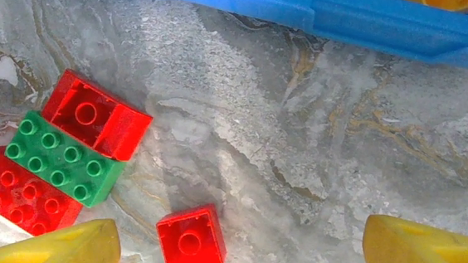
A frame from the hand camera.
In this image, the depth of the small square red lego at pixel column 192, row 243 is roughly 18.2 cm.
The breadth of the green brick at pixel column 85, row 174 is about 2.8 cm.
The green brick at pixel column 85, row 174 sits 18.9 cm from the camera.
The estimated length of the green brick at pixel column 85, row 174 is 6.5 cm.
